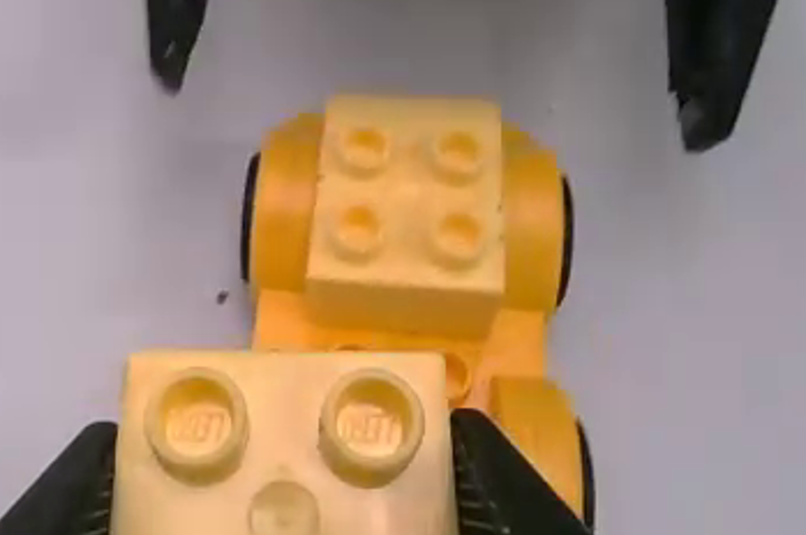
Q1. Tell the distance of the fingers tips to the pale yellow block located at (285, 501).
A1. Distance is 1.3 cm.

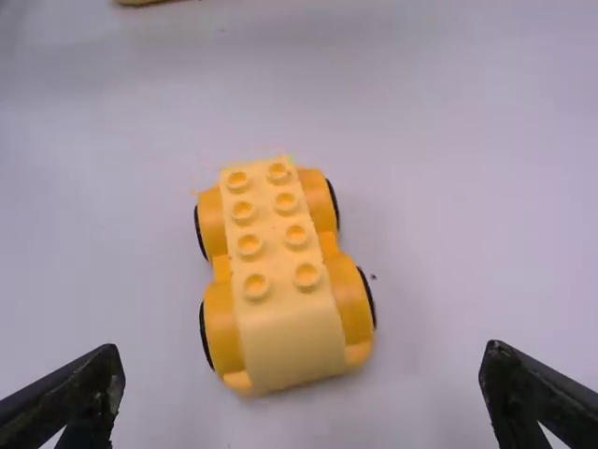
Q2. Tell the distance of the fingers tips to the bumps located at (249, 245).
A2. Distance is 4.8 cm.

